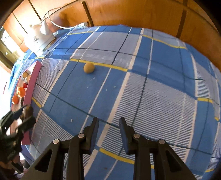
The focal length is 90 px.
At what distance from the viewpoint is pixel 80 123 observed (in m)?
0.144

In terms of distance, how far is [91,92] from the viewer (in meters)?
0.163

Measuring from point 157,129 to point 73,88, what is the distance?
0.183m

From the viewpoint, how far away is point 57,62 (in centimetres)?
22.3

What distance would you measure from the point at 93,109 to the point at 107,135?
0.171ft

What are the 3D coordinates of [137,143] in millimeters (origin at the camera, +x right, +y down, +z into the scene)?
(28, 45, 69)

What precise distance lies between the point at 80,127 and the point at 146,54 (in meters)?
0.213

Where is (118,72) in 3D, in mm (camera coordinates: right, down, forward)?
(20, -50, 168)

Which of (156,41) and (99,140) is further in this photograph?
(156,41)

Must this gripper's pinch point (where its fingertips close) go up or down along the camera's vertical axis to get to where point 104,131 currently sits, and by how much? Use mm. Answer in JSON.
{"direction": "down", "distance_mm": 22}

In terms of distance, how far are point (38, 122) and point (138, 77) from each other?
0.264 m

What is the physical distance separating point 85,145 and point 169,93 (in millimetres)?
161

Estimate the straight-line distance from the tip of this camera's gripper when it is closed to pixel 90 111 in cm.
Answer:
4.2

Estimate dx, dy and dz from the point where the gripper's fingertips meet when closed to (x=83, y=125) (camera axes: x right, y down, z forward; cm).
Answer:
(-4.7, 1.5, 1.3)

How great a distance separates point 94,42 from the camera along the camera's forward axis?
0.221 meters

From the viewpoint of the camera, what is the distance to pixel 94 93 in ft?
0.529

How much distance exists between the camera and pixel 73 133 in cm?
13.8

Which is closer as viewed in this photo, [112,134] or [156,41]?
[112,134]

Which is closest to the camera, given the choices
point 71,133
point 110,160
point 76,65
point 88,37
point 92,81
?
point 110,160

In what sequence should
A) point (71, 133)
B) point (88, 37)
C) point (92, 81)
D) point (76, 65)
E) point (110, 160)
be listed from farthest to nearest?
point (88, 37) → point (76, 65) → point (92, 81) → point (71, 133) → point (110, 160)

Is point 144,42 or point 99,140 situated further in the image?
point 144,42

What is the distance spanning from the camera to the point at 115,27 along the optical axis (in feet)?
0.782

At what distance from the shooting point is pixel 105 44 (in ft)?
0.683

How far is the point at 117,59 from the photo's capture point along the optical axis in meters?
0.180

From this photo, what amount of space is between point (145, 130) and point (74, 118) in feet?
0.422

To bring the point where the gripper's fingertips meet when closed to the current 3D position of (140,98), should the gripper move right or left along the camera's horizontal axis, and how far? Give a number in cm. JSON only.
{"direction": "right", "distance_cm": 5.4}

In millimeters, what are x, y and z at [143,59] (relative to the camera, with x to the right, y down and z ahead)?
(80, -84, 169)
